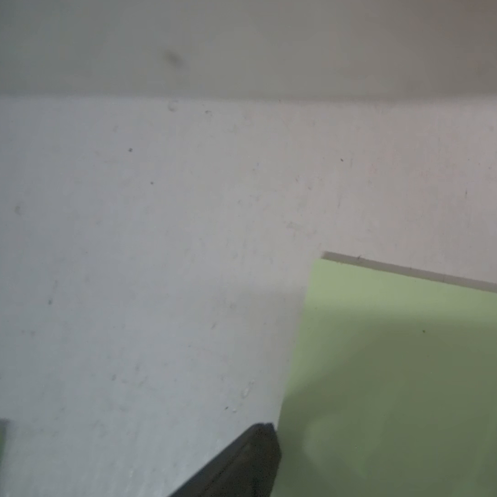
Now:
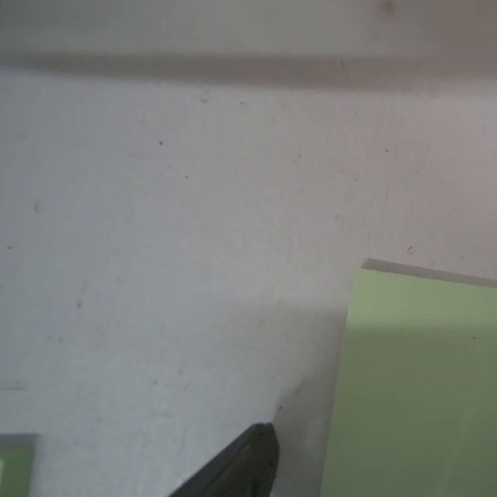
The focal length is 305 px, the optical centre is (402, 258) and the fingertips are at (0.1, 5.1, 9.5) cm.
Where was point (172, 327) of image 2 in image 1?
[132, 325]
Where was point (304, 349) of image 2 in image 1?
[253, 352]
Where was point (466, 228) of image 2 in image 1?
[417, 237]
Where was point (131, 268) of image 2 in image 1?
[98, 268]
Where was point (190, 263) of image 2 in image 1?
[152, 264]
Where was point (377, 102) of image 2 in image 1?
[335, 113]
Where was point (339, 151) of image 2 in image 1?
[296, 160]
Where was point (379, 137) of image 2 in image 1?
[335, 146]
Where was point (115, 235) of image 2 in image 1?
[85, 236]
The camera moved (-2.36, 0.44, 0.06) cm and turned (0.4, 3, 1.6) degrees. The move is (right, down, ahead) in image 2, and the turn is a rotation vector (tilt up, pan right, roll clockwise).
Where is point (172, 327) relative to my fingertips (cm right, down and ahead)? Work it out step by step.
In image 1: (132, 325)
Lens distortion: small
Without the rotation = (132, 325) rotated by (-0.4, -3, -1.6) degrees = (104, 339)
Disparity in x = 104 − 172 = -68 px
Pixels from centre = 104 − 402 = -298 px
Depth = (focal length × move right − pixels from centre × move ahead) / disparity = (305 × (-2.36) − (-298) × 0.06) / (-68) = (-719.8 − (-17.88)) / (-68) = -701.92 / (-68) = 10.3 cm
Right of the camera ≈ -7.9 cm
Down from the camera ≈ 2.2 cm
Offset = (right, down, depth) − fingertips = (-7.9, 2.2, 10.3) − (0.1, 5.1, 9.5) = (-8.0, -2.9, 0.8) cm
Is that point where the fingertips would close? no
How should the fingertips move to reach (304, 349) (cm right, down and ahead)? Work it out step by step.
In image 1: (253, 352)
Lens distortion: small
Without the rotation = (253, 352) rotated by (-0.4, -3, -1.6) degrees = (235, 361)
Disparity in x = 235 − 304 = -69 px
Pixels from centre = 235 − 402 = -167 px
Depth = (focal length × move right − pixels from centre × move ahead) / disparity = (305 × (-2.36) − (-167) × 0.06) / (-69) = (-719.8 − (-10.02)) / (-69) = -709.78 / (-69) = 10.3 cm
Right of the camera ≈ -3.3 cm
Down from the camera ≈ 2.9 cm
Offset = (right, down, depth) − fingertips = (-3.3, 2.9, 10.3) − (0.1, 5.1, 9.5) = (-3.4, -2.2, 0.8) cm
Is that point where the fingertips would close? no
